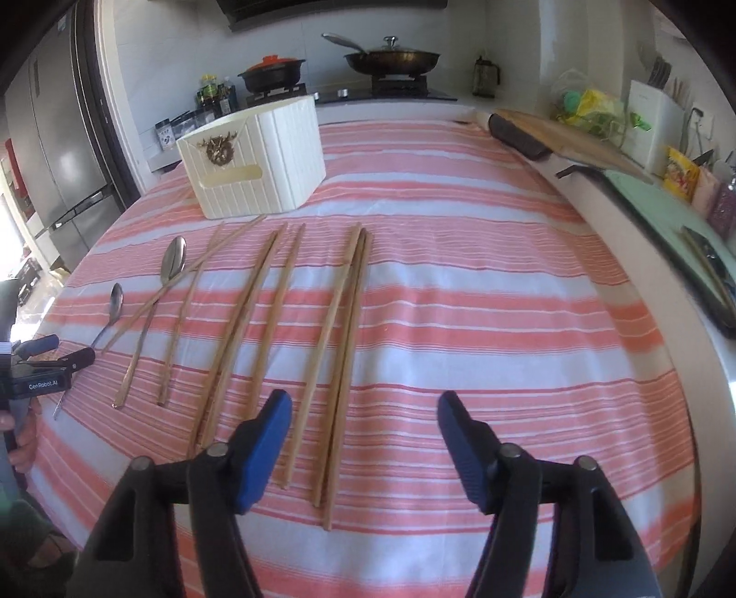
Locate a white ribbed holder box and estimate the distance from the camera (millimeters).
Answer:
(258, 161), 256 millimeters

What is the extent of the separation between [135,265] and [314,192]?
10.40 inches

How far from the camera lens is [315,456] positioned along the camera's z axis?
0.138m

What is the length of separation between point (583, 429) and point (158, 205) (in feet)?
2.207

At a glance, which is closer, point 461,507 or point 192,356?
point 461,507

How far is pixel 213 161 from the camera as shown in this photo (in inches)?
10.04

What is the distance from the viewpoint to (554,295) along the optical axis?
0.194 m

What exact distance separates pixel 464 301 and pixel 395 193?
0.177 metres

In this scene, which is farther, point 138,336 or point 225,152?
point 225,152

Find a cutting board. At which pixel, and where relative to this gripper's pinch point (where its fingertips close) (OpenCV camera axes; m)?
(566, 134), offset (0.368, -0.371, 0.199)

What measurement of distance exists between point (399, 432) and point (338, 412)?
0.036m

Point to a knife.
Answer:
(711,272)

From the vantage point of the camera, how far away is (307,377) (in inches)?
6.71

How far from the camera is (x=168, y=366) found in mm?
180

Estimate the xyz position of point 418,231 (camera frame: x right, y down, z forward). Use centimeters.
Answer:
(5.3, -8.3, 25.8)

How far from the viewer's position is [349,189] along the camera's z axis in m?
0.324

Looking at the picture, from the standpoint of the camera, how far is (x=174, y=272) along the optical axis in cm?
24.8

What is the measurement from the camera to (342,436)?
0.474 ft

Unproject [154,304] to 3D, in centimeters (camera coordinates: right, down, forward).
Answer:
(-21.2, -1.4, 23.1)
